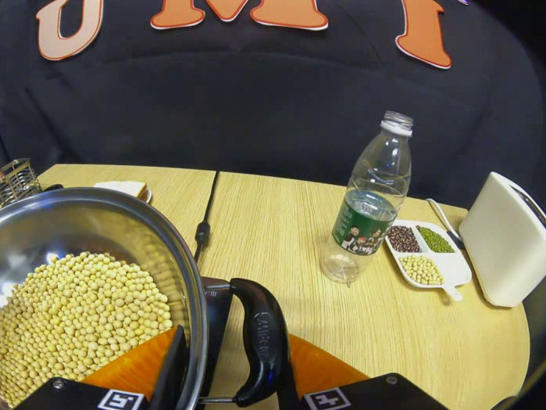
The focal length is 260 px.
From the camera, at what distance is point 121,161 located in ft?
1.80

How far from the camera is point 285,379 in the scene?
0.271 feet

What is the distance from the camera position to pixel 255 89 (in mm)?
466

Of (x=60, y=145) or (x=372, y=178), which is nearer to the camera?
(x=372, y=178)

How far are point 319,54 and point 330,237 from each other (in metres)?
0.41

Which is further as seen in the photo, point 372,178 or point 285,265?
point 285,265

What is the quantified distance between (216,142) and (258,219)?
0.852ft

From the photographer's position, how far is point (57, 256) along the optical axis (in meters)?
0.16

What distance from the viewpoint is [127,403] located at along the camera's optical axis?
0.04 metres

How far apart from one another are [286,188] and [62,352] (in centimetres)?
46.1

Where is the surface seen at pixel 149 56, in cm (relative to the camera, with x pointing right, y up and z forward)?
(-23.3, 36.4, 39.2)

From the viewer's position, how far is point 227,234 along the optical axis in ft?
1.16

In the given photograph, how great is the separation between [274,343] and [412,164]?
1.973 ft

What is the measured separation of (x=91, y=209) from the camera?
15.9 cm

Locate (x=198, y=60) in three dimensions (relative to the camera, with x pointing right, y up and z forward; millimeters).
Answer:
(-132, 339, 416)

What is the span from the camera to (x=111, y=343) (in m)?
0.12

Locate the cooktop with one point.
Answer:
(213, 319)

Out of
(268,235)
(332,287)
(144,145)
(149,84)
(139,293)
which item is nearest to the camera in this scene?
(139,293)
